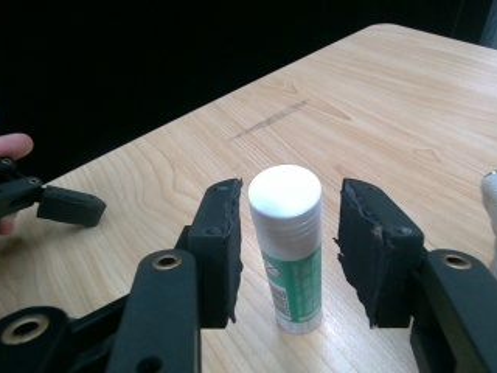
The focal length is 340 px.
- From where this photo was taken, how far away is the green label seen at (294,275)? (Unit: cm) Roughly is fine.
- 13 cm
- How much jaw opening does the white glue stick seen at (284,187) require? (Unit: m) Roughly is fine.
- 0.02 m
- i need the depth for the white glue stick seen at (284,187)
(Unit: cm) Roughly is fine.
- 12 cm
